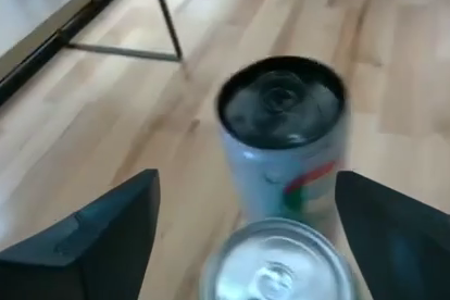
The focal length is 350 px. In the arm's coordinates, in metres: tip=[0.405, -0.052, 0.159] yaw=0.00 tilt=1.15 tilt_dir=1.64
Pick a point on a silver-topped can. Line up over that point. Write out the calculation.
Silver-topped can: at (276, 275)
Going straight down, the gripper lands at: (258, 247)
Gap right in the image ≈ 0.006 m
Gap up in the image ≈ -0.012 m
Image right, in the arm's axes = (cos(yaw), sin(yaw)) = (cos(0.00), sin(0.00)) = (1.000, 0.000)
Image up, in the arm's axes = (-sin(yaw), cos(yaw)) = (0.000, 1.000)
Move = gap right × image right + gap up × image up = 0.006 × (1.000, 0.000) + (-0.012) × (0.000, 1.000) = (0.006, -0.012) m
New position = tip + move = (0.405, -0.052) + (0.006, -0.012) = (0.411, -0.064) m
Distance to move = √(0.006² + (-0.012)²) = 0.013 m
Already lined up (within 0.02 m)? 0.013 < 0.02, so yes
